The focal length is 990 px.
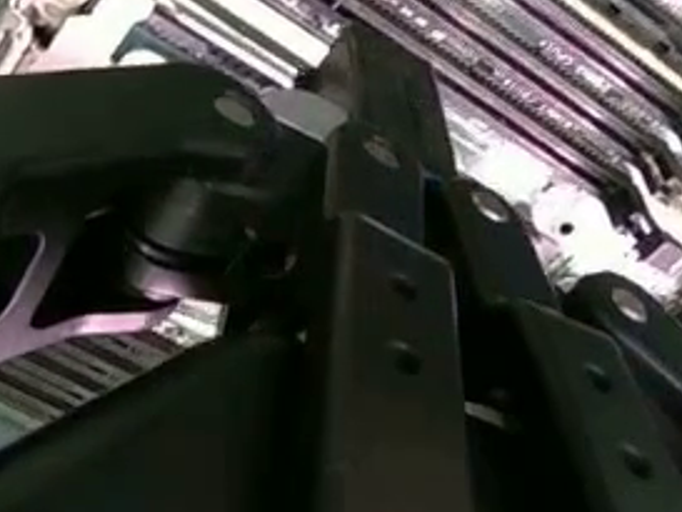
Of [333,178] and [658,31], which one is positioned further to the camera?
[658,31]

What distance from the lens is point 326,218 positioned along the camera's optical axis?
10.3 centimetres

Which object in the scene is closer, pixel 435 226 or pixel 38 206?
pixel 38 206

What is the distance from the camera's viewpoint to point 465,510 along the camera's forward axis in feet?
0.246

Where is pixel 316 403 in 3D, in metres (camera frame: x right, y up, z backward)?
(-0.002, -0.012, -0.080)

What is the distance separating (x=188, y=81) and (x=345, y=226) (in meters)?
0.030

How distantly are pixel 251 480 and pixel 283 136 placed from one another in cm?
5.4

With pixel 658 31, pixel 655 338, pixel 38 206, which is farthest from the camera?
pixel 658 31

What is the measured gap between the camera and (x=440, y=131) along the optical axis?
13.9 centimetres

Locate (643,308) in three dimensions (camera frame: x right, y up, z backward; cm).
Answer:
(3.8, -0.6, -12.6)

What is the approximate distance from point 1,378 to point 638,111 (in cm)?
15.7

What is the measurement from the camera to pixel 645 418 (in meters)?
0.095

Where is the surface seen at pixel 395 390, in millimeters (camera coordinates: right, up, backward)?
(4, -11, -82)

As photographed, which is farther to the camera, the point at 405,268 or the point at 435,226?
the point at 435,226

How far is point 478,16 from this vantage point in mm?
181

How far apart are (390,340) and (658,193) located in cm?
12.4

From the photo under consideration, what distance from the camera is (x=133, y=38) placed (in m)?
0.179

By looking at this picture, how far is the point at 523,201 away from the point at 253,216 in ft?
0.365

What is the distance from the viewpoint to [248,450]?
8.0 cm

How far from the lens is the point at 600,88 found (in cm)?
19.4

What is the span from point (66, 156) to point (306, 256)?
1.04 inches

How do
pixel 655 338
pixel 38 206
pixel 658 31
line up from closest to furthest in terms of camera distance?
pixel 38 206 < pixel 655 338 < pixel 658 31

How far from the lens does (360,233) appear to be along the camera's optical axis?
9.9 centimetres
